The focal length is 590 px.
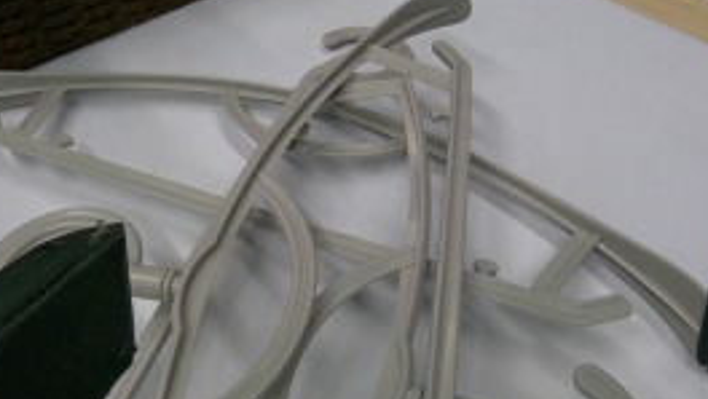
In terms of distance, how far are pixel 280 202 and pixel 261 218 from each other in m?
0.022

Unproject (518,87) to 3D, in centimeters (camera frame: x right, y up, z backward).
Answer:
(10.1, 6.9, -35.6)

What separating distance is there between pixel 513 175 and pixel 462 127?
0.038m

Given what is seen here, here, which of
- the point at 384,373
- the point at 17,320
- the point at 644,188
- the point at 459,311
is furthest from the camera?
the point at 644,188

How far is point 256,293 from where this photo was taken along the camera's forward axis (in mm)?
265

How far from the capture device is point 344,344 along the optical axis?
0.247 meters

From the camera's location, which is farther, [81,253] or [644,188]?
[644,188]

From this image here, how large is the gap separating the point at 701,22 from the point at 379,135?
0.285 m

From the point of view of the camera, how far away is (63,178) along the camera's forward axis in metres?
0.314

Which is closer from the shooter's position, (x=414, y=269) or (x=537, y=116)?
(x=414, y=269)

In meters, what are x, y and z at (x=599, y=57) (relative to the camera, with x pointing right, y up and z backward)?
(0.158, 0.092, -0.374)

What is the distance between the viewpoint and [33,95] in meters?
0.345

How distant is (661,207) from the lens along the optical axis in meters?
0.292

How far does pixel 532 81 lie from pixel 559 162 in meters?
0.070

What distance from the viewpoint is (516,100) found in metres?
0.348

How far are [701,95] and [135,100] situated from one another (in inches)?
13.43

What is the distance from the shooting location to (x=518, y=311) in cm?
25.5

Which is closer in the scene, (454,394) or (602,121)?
(454,394)

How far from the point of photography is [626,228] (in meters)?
0.284

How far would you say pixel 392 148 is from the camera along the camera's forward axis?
1.021ft

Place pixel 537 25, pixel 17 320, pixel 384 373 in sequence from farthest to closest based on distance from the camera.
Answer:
pixel 537 25 → pixel 384 373 → pixel 17 320

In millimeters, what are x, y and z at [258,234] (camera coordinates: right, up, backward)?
(-47, -17, -286)
